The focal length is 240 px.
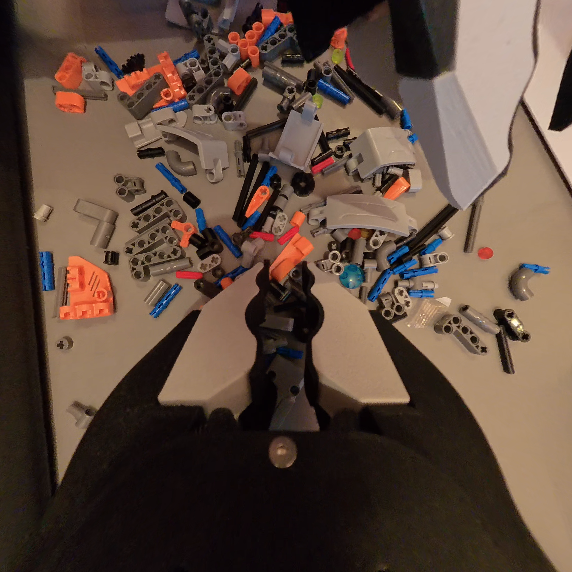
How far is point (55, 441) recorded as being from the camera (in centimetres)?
14.0

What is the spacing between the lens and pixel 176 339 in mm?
80

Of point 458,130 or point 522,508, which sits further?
point 522,508

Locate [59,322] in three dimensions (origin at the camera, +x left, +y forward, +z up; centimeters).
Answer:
(13.8, 14.6, -2.2)

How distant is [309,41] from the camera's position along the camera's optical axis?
72mm

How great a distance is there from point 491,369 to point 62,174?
305 mm

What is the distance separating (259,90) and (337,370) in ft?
0.628

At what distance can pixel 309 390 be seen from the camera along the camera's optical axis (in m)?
0.079

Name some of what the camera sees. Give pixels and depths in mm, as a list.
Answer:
- orange panel (83, 287): 146 mm

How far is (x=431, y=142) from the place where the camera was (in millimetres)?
71

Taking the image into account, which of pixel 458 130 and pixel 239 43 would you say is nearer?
pixel 458 130

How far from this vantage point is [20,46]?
6.30 inches

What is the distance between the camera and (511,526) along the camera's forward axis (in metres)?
0.043

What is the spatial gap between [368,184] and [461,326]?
0.111 metres

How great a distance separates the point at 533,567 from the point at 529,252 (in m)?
0.192

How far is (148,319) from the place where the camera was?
0.149m

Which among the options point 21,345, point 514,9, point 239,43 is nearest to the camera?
point 514,9

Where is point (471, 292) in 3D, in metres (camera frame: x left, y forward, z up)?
(-0.124, 0.161, -0.004)
